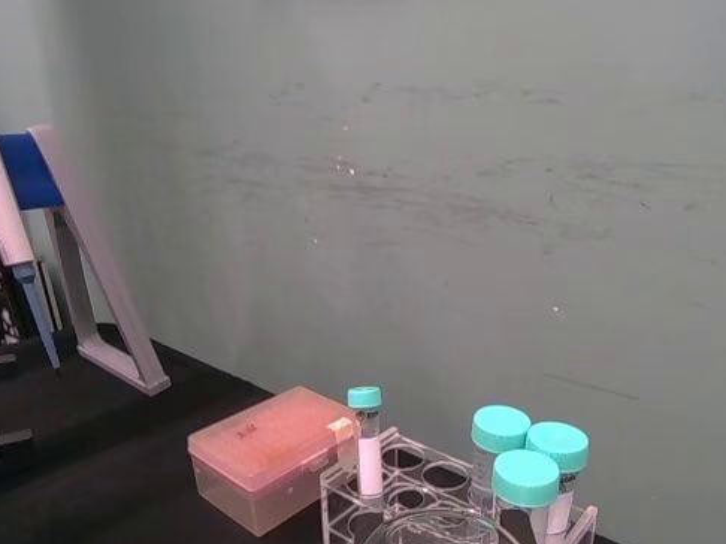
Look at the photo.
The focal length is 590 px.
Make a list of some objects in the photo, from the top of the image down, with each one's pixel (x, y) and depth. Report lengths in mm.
1. teal-capped tube: [496, 429]; 334 mm
2. pink plastic box: [260, 465]; 421 mm

